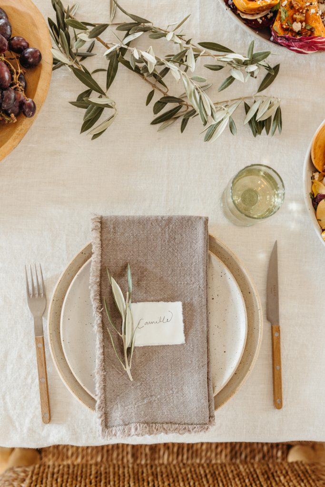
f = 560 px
how far is it the knife at column 275, row 325 to the fork at column 38, row 324
Report lengths in centimeters. Roughly is fine.
32 cm.

The surface at column 309, row 65 from the taupe linen napkin at column 153, row 367, distance (centimeters)? Roughly is fine.
47 cm.

Tell me how far into the scene the knife sits, measured from the camera. Report lengths in centimeters. Roughly is fine.
77 cm.

Depth to the taupe linen napkin at column 153, row 367, please. Report lengths in centimeters. Roughly is fine.
71 cm.

The ceramic dinner plate at column 249, row 305 is how far from the camera (centimeters)? Roughly is fine.
73 cm.

Give the depth of the fork relative to the camera. Report lengths in centimeters. Roughly is fine.
75 cm.

The surface at column 53, row 109: less than 200 cm from camera?
Yes.

depth of the surface at column 109, row 315
Report lengths in centimeters. Roughly is fine.
69 cm.

